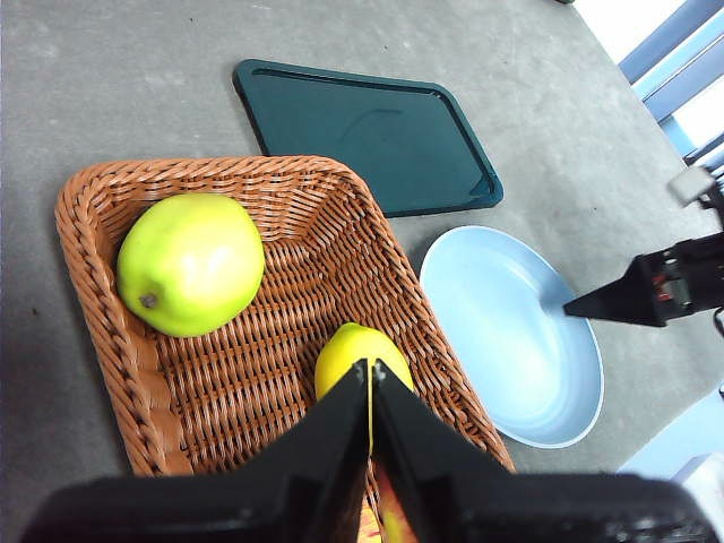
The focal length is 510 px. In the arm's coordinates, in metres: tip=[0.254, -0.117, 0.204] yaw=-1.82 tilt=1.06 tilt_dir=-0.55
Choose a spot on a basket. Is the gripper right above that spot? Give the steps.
Basket: pixel (260, 373)
Where the gripper would land: (197, 515)
Offset right in the picture ≈ 0.019 m
Offset up in the picture ≈ 0.078 m
Picture right, in the arm's axes = (cos(yaw), sin(yaw)) = (cos(-1.82), sin(-1.82)) = (-0.247, -0.969)
Picture up, in the arm's axes = (-sin(yaw), cos(yaw)) = (0.969, -0.247)
Move = offset right · picture right + offset up · picture up = 0.019 · (-0.247, -0.969) + 0.078 · (0.969, -0.247) = (0.071, -0.038) m
Target = tip + move = (0.254, -0.117) + (0.071, -0.038) = (0.325, -0.155) m
Length of the move = √(0.071² + (-0.038)²) = 0.081 m
Lined up (within 0.02 m)? 0.081 ≥ 0.02, so no
